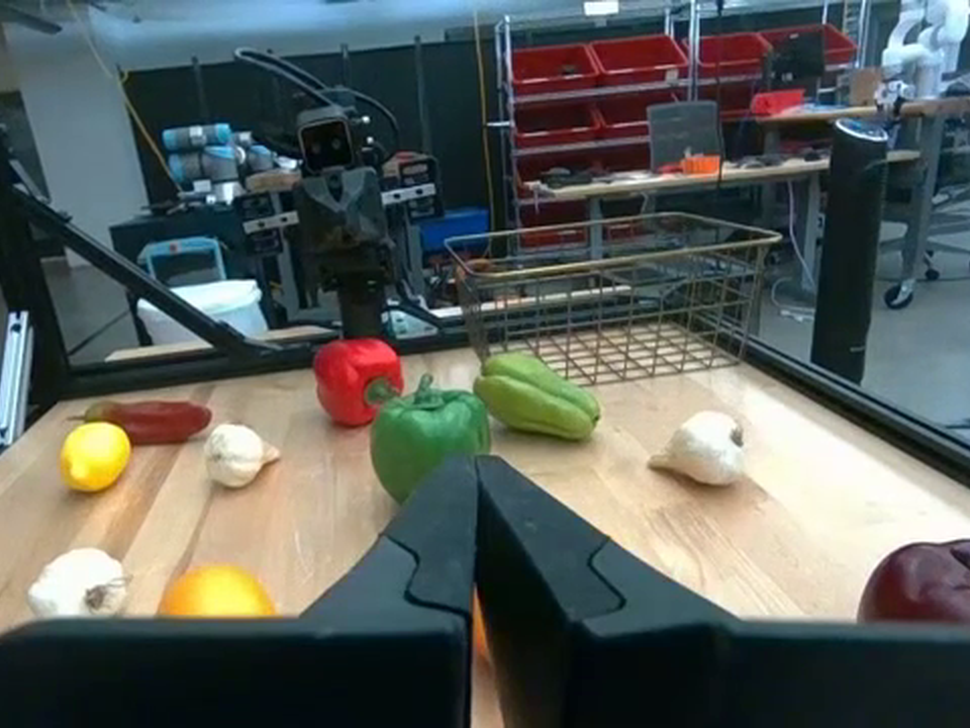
**Question:** Seen from the camera, which direction should I sweep my arm to get from the green pepper near [433, 423] over to the white garlic bulb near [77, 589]: right or left? Answer in JSON.
**Answer:** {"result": "left"}

**Question:** Using screen coordinates where y increases downward, is the dy needed to move a cursor from the white garlic bulb to the green pepper near [433, 423] positive or negative? Answer in JSON.
**Answer:** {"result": "negative"}

**Question:** Would pulling the white garlic bulb toward the green pepper near [433, 423] mean dragging it to the left in the image? Answer in JSON.
**Answer:** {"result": "no"}

